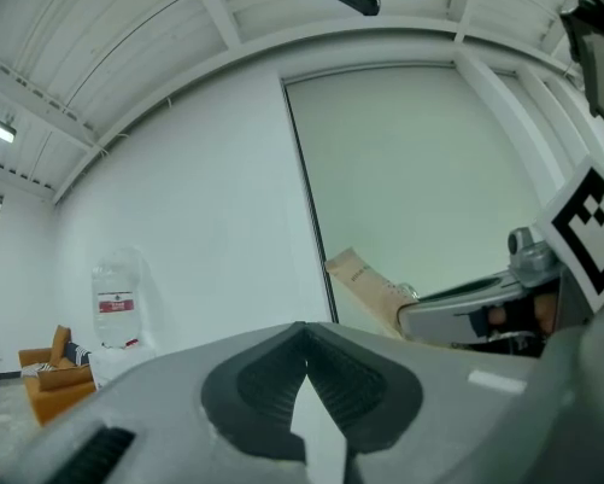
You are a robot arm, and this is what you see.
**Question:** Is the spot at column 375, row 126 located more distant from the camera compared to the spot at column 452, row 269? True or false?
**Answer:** True.

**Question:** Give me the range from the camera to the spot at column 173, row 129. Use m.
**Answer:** 1.137m.

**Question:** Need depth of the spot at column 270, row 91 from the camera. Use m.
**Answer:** 0.991m.

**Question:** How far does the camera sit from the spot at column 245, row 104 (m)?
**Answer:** 1.007m.

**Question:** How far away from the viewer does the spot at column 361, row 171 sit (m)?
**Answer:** 0.954m.

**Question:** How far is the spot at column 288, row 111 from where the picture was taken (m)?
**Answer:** 1.050m.

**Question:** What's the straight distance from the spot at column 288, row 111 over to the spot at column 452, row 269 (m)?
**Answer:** 1.359m.

